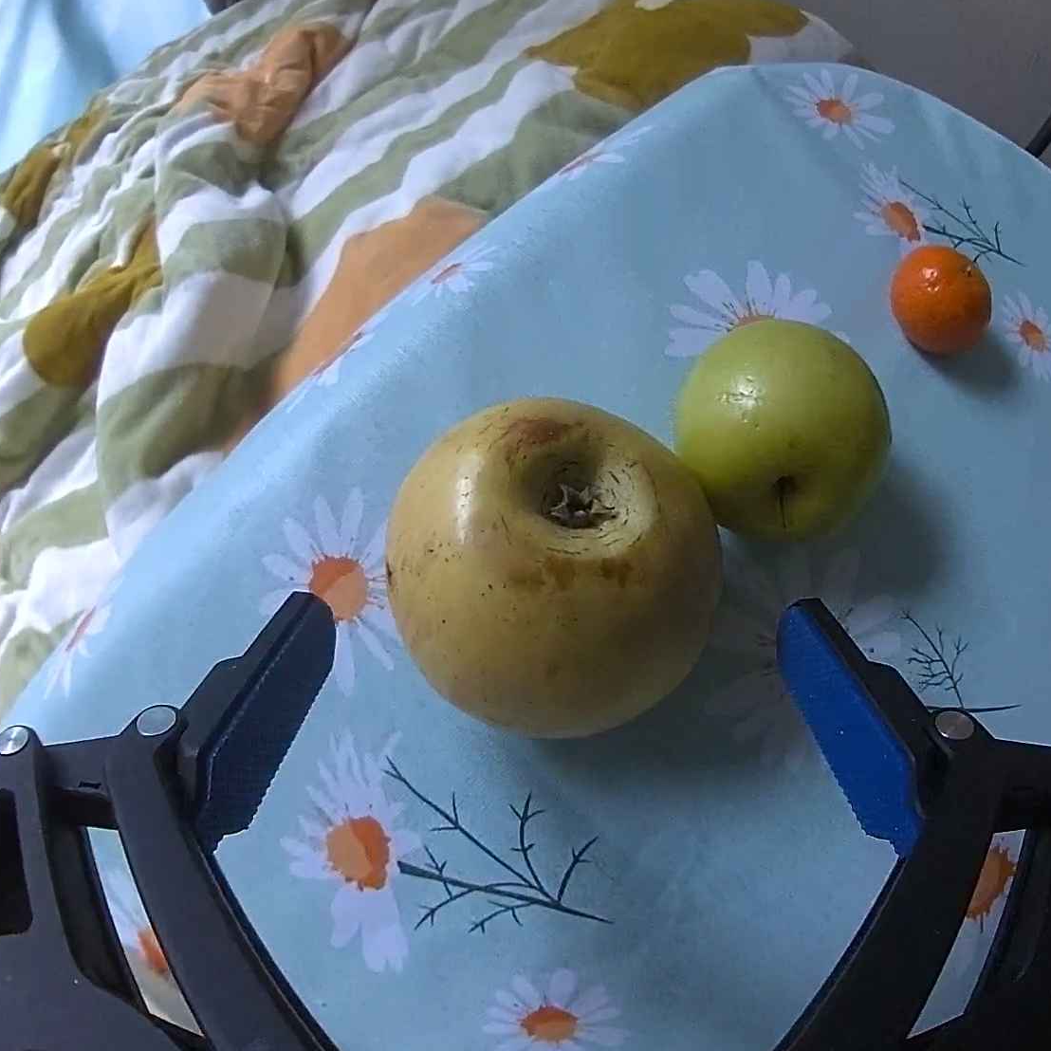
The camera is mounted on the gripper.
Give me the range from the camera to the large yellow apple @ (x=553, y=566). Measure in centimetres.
9.1
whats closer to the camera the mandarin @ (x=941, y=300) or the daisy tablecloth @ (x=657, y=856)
daisy tablecloth
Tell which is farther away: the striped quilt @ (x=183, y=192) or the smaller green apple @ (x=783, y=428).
striped quilt
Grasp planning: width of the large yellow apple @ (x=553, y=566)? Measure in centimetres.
6.4
